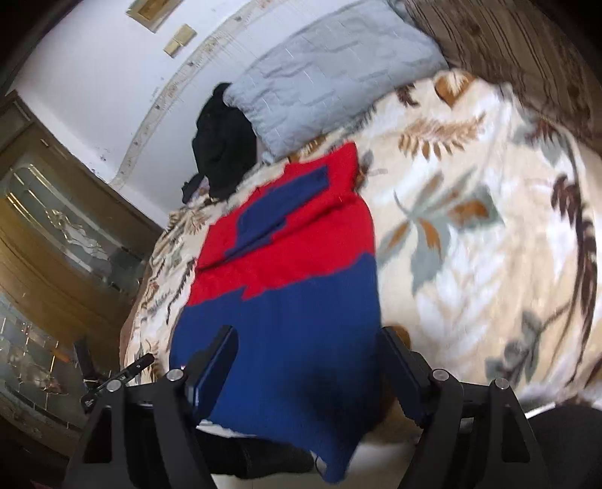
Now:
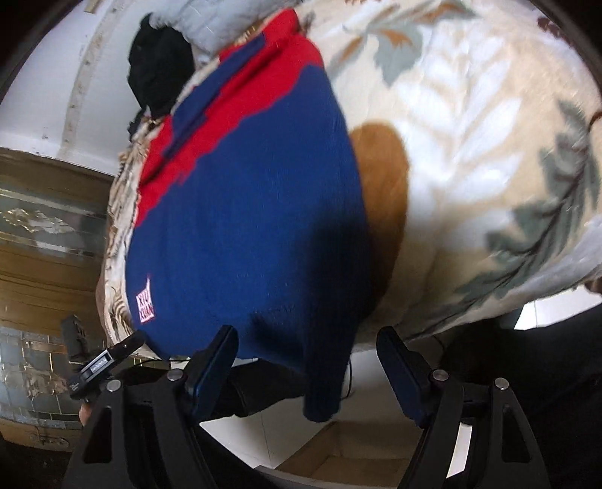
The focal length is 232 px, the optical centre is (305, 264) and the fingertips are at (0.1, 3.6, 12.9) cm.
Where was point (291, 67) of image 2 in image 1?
[351, 238]
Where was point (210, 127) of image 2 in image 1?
[275, 255]
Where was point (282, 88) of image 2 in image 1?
[342, 260]
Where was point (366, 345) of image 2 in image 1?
[368, 441]
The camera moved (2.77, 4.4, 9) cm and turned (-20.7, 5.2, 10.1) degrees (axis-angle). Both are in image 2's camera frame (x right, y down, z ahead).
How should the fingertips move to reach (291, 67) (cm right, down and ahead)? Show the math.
Match in image 1: (351, 238)
Lens distortion: too large to triangulate
Estimated depth ≈ 15.1 cm
Right of the camera ≈ -1.3 cm
Down from the camera ≈ -17.8 cm
Offset = (right, down, depth) − fingertips = (-1.3, -17.8, 15.1) − (0.1, 3.6, 12.9) = (-1.4, -21.4, 2.2) cm
Between the fingers? no
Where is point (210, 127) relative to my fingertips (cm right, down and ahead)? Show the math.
Match in image 1: (275, 255)
Lens distortion: too large to triangulate
Estimated depth ≈ 22.7 cm
Right of the camera ≈ -11.5 cm
Down from the camera ≈ -16.7 cm
Offset = (right, down, depth) − fingertips = (-11.5, -16.7, 22.7) − (0.1, 3.6, 12.9) = (-11.6, -20.3, 9.8) cm
Between the fingers? no
